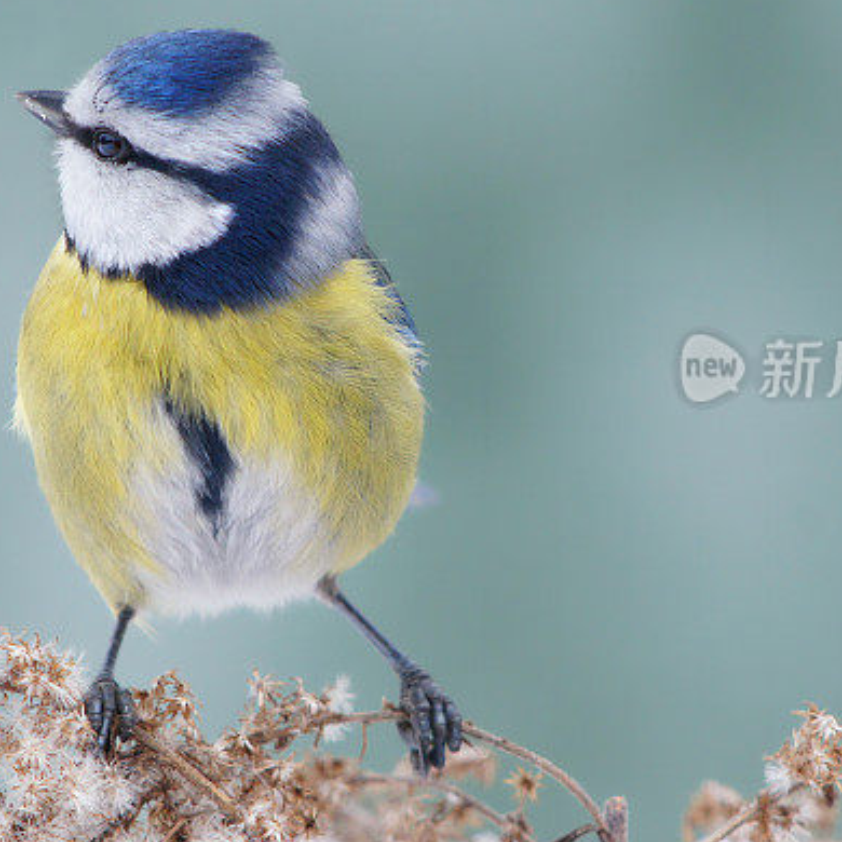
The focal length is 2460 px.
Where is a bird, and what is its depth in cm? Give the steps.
Pixel: (214, 359)
Edge pixels: (156, 35), (415, 767)
Size in pixels = sqrt((415 - 156)**2 + (767 - 35)**2) = 776 px
Real size ~ 9.5 cm
Distance = focal length * real size / size in pixels = 2460 * 9.5 / 776 = 30.1 cm
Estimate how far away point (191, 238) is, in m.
0.293
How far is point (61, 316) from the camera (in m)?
0.307
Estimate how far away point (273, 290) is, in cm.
29.9
